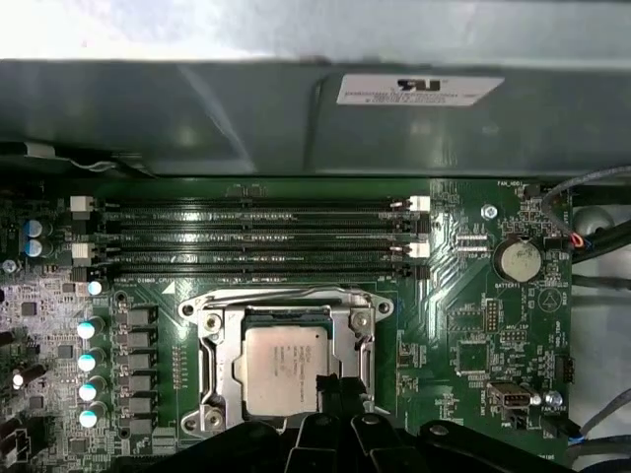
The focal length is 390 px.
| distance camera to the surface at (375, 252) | 187mm |
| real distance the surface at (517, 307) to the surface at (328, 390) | 113mm |
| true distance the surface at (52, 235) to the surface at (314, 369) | 138mm |
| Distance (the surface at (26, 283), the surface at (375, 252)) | 166mm |
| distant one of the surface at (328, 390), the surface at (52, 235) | The surface at (52, 235) |
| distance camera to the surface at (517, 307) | 194mm |
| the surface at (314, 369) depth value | 182mm |
